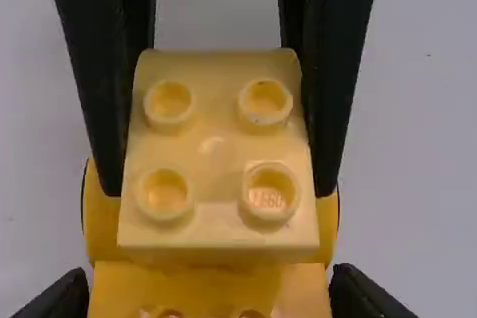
Is the separation between the pale yellow block at <211, 148> and the tool tip below 2.3cm? Answer yes or no.
No
